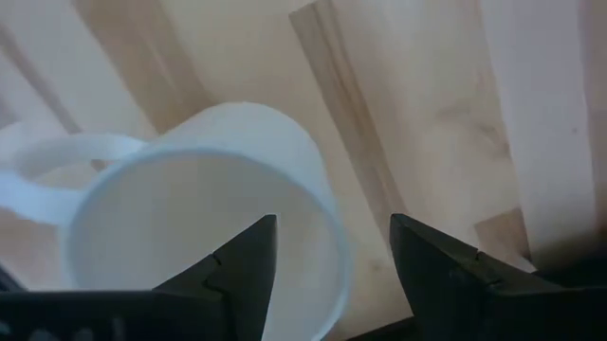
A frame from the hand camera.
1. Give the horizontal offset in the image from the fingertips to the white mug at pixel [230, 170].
Probably 0.052 m left.
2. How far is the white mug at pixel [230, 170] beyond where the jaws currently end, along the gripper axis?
Approx. 0.067 m.
